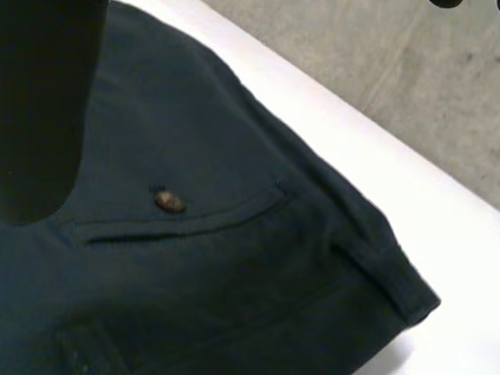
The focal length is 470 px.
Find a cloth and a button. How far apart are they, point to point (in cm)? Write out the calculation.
Cloth: pixel (213, 279), depth ~ 19.7 cm
Button: pixel (168, 202), depth ~ 22.9 cm
Offset in the image plane ~ 4.1 cm
Depth offset = 22.9 - 19.7 = 3.2 cm
Total distance = sqrt(offset in the image plane**2 + depth offset**2) = sqrt(4.1**2 + 3.2**2) = 5.2 cm
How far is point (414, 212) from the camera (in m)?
0.47
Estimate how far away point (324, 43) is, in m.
0.76
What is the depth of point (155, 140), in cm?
26.6
